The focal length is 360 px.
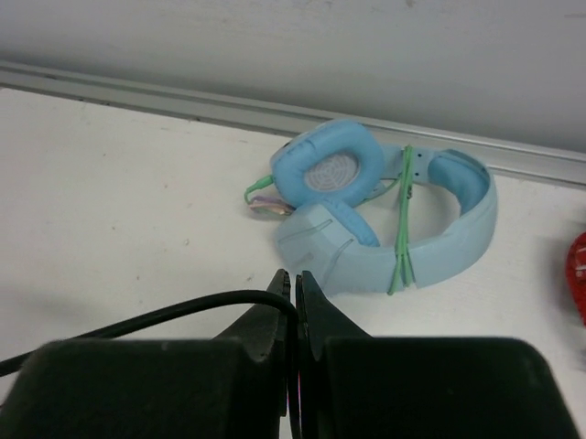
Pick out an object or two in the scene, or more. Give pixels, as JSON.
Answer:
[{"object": "thin black cable", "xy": [164, 315]}]

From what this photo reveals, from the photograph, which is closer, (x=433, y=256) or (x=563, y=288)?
(x=433, y=256)

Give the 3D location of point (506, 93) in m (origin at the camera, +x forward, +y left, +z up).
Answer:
(0.392, -0.230, 0.141)

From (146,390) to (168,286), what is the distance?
40.4 centimetres

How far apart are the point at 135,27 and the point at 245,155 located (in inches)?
8.60

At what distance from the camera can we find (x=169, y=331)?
1.287 ft

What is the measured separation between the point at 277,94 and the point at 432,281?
340 millimetres

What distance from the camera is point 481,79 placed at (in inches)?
15.13

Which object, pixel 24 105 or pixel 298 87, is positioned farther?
pixel 24 105

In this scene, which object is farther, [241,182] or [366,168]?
[241,182]

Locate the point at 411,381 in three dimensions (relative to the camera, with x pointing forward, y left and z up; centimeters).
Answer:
(3.2, -1.0, -1.4)

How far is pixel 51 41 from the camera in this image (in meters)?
0.528

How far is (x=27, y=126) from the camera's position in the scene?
0.509m

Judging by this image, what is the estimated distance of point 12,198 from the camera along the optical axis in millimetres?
472

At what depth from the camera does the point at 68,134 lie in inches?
19.55

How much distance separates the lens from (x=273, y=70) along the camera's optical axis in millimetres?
461

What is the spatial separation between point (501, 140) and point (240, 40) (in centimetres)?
34.3

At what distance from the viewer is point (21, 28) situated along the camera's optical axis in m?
0.522
